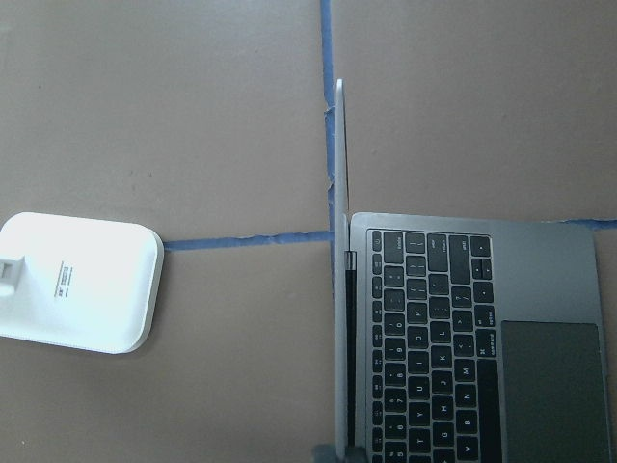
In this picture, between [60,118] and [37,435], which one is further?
[60,118]

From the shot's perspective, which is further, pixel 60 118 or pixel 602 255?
pixel 60 118

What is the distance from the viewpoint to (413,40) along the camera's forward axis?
45.6 cm

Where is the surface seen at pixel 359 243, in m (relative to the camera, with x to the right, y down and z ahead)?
(0.044, 0.008, 0.397)

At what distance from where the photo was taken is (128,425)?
410mm

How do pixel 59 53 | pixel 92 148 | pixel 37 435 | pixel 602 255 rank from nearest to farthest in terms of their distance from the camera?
pixel 602 255
pixel 37 435
pixel 92 148
pixel 59 53

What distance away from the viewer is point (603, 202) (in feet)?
1.29

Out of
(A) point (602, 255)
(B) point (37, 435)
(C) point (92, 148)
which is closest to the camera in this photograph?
(A) point (602, 255)

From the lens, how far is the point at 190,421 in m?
0.40

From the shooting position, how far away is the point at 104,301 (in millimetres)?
421

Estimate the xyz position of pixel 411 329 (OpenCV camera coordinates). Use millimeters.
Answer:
(85, 80, 375)

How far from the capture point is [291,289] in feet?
1.36

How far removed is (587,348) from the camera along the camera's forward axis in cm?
36.7

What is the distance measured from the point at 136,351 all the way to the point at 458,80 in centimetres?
40.5

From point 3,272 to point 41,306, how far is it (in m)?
0.05

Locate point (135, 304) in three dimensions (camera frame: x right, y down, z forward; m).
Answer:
(-0.162, 0.066, 0.419)

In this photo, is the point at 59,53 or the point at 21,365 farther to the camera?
the point at 59,53

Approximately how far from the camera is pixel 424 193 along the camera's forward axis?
0.42 m

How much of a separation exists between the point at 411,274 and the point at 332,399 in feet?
0.42

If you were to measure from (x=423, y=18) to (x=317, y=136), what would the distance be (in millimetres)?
166

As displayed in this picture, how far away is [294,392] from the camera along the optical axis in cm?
39.6

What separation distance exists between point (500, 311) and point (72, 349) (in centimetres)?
39.7

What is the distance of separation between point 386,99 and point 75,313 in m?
0.36
